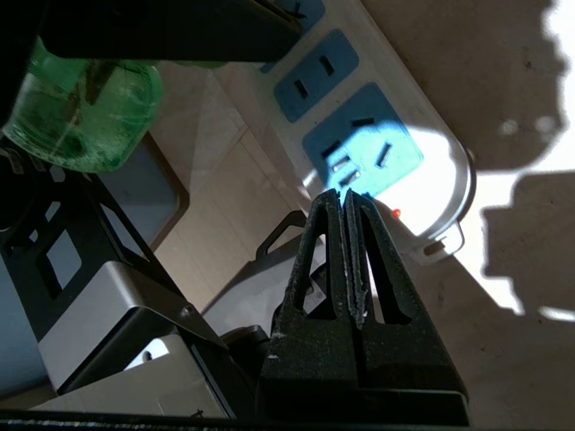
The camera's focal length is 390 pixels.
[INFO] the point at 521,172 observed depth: 123 millimeters.
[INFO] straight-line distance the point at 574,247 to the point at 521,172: 28 millimeters.
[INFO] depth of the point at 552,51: 119 millimeters.
